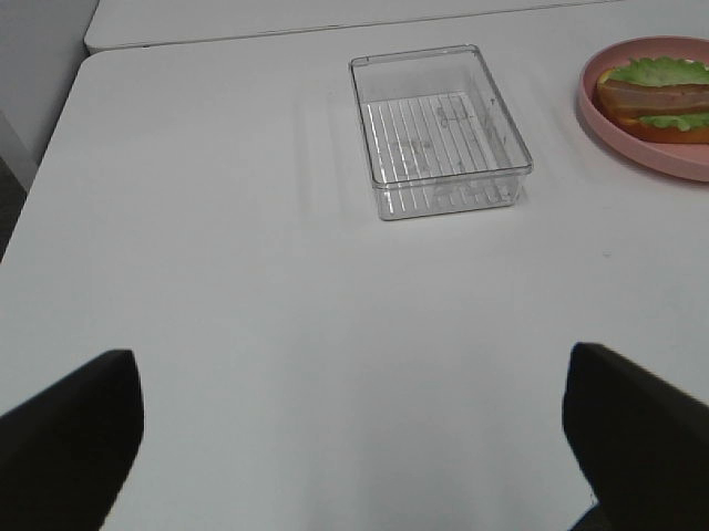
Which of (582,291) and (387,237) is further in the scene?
(387,237)

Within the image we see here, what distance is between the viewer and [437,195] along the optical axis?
46.7cm

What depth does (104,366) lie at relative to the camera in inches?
4.16

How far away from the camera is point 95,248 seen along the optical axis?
47.7 centimetres

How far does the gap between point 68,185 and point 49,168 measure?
3.7 centimetres

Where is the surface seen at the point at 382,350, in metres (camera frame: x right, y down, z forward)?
(0.022, 0.079, 0.399)

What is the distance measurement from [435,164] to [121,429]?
1.470ft

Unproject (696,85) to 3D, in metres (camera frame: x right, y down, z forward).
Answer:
(0.330, -0.150, 0.530)

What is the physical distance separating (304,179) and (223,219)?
85 millimetres

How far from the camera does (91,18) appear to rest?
73.7 centimetres

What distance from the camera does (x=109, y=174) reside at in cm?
53.8

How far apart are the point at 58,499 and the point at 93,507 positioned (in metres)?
0.013

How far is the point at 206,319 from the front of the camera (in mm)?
424

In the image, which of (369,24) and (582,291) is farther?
(369,24)

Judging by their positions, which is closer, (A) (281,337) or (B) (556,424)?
(B) (556,424)

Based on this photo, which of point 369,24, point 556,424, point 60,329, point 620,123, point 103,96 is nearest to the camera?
point 556,424

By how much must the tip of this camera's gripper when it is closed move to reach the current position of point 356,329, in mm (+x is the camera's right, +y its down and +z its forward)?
(3, 35, 291)

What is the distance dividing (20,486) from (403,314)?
350 mm

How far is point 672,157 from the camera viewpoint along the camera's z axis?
1.557ft

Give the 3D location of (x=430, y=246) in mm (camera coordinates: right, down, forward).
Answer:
(66, 4, 461)

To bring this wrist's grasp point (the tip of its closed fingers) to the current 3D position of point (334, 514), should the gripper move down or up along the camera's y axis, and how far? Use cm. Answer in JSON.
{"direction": "down", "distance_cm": 13.2}

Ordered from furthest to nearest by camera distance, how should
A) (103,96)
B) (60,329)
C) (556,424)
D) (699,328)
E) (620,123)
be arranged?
(103,96) → (620,123) → (60,329) → (699,328) → (556,424)

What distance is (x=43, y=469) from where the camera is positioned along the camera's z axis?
8.5cm

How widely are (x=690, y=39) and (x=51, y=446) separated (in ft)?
2.244

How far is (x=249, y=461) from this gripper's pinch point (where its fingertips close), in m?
0.264

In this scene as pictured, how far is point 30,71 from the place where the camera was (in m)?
0.576

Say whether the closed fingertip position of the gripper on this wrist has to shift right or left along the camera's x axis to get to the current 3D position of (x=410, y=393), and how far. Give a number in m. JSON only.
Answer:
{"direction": "right", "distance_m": 0.040}
